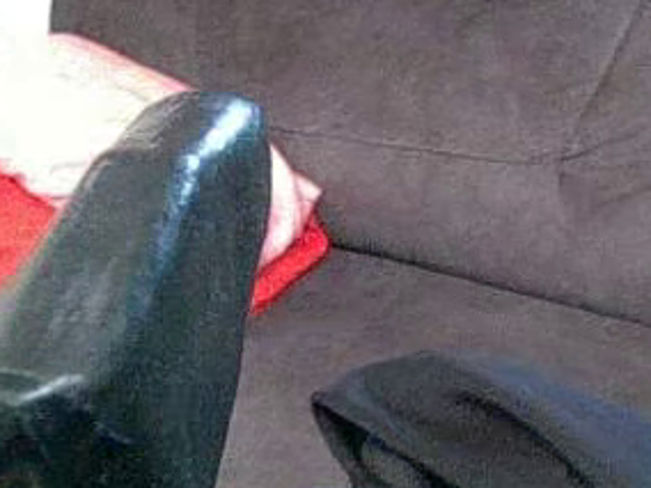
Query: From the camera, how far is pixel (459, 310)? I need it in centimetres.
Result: 87.7 centimetres
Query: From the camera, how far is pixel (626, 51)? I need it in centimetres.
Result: 86.8 centimetres
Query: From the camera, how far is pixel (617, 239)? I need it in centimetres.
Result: 87.0 centimetres
